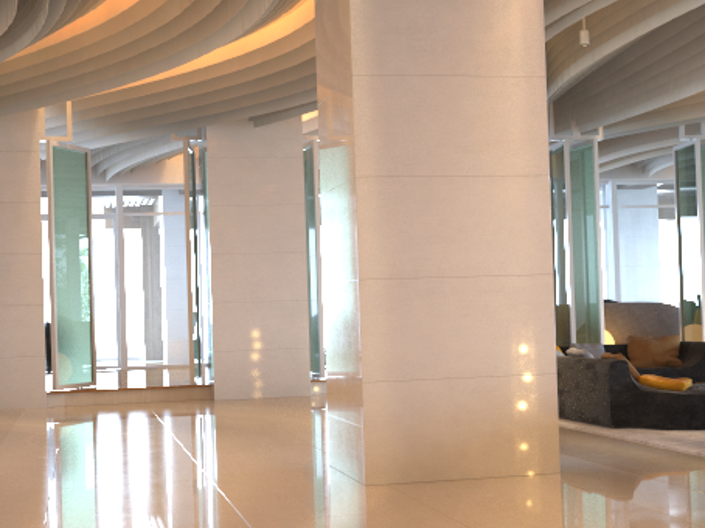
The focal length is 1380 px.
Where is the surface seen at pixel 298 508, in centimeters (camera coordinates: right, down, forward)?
(-29, 132, 746)

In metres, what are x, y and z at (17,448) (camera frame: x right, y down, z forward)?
(-2.85, 1.57, 11.88)

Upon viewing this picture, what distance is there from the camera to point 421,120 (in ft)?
27.9

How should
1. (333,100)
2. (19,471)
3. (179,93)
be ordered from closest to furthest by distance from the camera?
(333,100)
(19,471)
(179,93)

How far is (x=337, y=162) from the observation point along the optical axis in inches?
352

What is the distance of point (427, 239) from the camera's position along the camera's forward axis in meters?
8.47

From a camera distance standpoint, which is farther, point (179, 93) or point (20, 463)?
point (179, 93)

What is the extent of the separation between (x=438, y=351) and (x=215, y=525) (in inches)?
81.8

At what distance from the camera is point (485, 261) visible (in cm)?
854

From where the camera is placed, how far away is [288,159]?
18.1m

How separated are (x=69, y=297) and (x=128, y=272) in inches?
279

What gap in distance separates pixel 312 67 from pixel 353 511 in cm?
845

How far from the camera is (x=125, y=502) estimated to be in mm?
8019

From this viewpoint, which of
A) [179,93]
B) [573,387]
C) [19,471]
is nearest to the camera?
[19,471]

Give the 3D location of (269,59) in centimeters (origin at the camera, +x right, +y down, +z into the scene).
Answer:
(-92, -227, 1543)

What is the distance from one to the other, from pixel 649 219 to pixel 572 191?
25.4 feet

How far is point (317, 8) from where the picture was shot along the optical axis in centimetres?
955

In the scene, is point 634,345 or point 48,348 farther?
point 48,348

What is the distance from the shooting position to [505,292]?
8554mm

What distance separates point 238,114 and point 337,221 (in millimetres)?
8391

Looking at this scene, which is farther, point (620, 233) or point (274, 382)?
point (620, 233)

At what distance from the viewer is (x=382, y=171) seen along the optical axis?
8432 mm

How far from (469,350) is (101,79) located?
7.38 m
